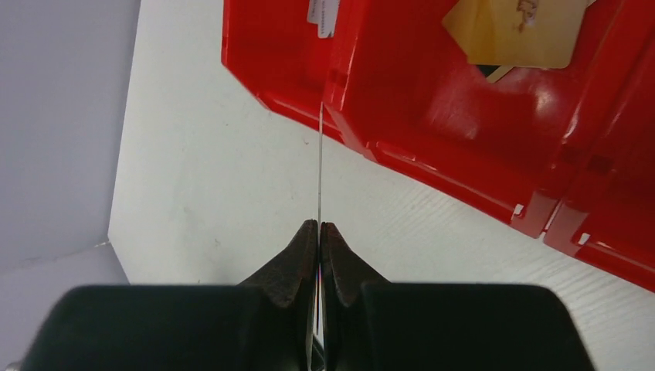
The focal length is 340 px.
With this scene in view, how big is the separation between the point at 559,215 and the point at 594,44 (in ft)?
0.33

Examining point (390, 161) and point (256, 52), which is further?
point (256, 52)

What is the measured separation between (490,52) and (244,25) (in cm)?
17.6

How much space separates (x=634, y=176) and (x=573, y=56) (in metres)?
0.07

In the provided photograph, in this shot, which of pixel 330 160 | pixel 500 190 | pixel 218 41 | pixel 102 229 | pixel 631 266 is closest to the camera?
pixel 631 266

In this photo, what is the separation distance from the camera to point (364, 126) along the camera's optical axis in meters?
0.21

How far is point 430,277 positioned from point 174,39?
0.45 metres

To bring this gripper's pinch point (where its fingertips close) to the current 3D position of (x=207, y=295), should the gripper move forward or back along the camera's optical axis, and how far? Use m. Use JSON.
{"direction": "back", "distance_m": 0.117}

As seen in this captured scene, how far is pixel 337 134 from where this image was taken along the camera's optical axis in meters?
0.25

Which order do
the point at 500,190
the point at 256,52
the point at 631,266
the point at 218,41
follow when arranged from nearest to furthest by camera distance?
1. the point at 631,266
2. the point at 500,190
3. the point at 256,52
4. the point at 218,41

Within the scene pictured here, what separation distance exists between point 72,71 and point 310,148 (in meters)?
0.48

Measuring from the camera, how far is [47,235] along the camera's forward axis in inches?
31.40

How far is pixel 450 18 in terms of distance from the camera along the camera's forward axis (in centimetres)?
21.3

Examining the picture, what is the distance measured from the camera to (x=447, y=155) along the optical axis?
215 mm

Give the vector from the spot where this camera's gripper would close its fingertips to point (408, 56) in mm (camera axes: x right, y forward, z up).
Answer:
(56, 62, 100)

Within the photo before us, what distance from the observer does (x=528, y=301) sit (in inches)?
1.28

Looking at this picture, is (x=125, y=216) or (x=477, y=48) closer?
(x=477, y=48)

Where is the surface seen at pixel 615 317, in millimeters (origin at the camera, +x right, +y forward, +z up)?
(166, 189, -75)

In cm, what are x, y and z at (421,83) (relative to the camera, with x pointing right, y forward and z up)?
(6.8, 23.5, 7.1)

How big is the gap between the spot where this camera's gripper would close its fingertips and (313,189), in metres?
0.19

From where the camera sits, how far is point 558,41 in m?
0.18

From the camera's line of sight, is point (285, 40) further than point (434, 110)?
Yes

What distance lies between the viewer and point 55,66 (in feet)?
1.71

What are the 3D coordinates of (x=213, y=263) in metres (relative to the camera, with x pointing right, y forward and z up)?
(-0.174, 0.522, -0.123)

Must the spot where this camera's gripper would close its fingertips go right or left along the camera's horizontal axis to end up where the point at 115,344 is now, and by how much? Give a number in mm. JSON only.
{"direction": "left", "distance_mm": 16}

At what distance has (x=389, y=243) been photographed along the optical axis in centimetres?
28.6

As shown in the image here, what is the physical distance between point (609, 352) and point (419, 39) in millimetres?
220
